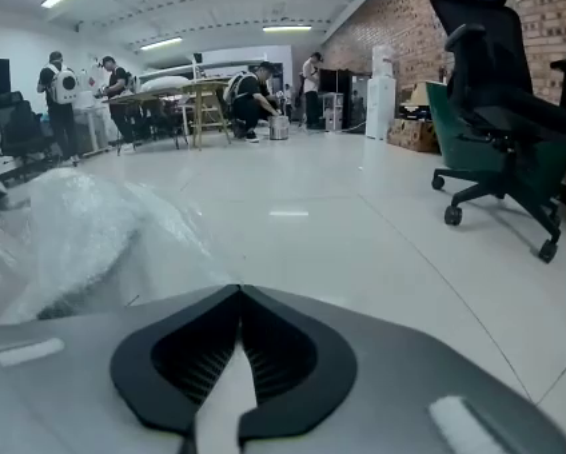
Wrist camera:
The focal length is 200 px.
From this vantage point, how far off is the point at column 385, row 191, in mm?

Estimated at 882mm.

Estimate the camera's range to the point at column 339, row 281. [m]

It's about 0.435m away.

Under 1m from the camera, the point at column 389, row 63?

no

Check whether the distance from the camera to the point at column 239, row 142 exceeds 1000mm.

yes

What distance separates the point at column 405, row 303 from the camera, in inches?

I'd estimate 14.7in.

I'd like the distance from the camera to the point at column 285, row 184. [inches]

Around 37.5in.

